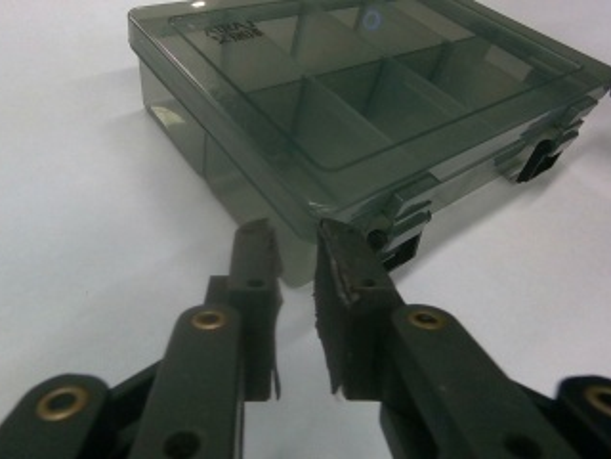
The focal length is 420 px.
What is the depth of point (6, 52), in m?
0.224
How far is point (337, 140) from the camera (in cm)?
14.4
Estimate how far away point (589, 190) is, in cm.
21.8
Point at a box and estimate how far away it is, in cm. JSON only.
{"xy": [344, 109], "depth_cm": 15.7}
